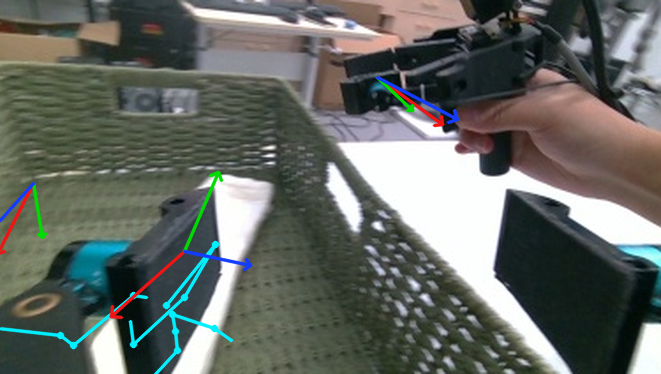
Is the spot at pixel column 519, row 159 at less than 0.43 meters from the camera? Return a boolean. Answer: true
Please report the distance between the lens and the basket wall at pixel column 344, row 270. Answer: 0.302 meters
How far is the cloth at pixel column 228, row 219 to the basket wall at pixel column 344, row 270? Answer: 0.120 meters
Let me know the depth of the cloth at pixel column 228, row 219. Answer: 0.349 meters
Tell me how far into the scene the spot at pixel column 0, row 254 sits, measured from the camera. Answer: 0.287 meters
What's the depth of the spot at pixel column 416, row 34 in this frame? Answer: 2.990 meters
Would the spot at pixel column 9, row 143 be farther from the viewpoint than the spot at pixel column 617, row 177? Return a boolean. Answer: true
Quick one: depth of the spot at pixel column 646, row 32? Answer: 3.218 meters
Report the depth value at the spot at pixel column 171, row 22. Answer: 2.404 meters
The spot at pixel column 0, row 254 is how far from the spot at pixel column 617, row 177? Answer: 0.439 meters
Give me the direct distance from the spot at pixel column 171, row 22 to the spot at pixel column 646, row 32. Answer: 3.704 meters
